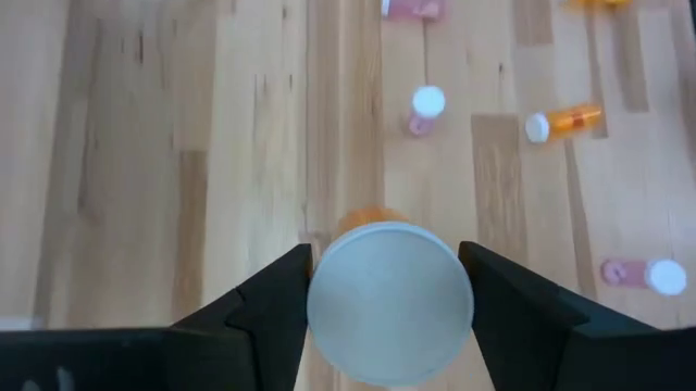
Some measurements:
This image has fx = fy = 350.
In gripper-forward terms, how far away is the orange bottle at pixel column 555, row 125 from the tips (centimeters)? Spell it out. twenty-four centimetres
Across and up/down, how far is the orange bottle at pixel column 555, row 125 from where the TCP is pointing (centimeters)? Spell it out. right: eighteen centimetres and up: one centimetre
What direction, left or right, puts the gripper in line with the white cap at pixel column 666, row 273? right
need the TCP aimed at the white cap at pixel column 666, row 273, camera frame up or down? down
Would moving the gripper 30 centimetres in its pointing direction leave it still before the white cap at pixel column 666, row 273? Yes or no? no
